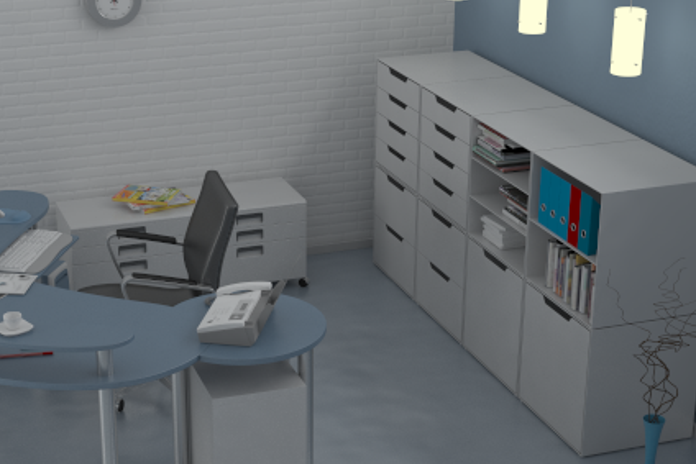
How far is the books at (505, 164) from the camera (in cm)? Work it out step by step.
Edge pixels: (474, 158), (530, 160)
Physical size ≈ 25.4 cm
Apparent size = √((530 - 474)² + (160 - 158)²) = 56 px
Focal length ≈ 1460 px
Distance = focal length × physical size / apparent size = 1460 × 25.4 / 56 = 662.2 cm
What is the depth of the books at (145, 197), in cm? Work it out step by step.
Edge pixels: (111, 197), (188, 197)
Physical size ≈ 39.0 cm
Apparent size = 188 - 111 = 77 px
Distance = focal length × physical size / apparent size = 1460 × 39.0 / 77 = 739.5 cm
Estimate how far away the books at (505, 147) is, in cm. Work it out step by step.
Edge pixels: (474, 138), (528, 163)
Physical size ≈ 26.6 cm
Apparent size = √((528 - 474)² + (163 - 138)²) = 60 px
Distance = focal length × physical size / apparent size = 1460 × 26.6 / 60 = 647.3 cm
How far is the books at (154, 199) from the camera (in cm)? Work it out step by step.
Edge pixels: (117, 198), (191, 200)
Physical size ≈ 37.9 cm
Apparent size = √((191 - 117)² + (200 - 198)²) = 74 px
Distance = focal length × physical size / apparent size = 1460 × 37.9 / 74 = 747.8 cm
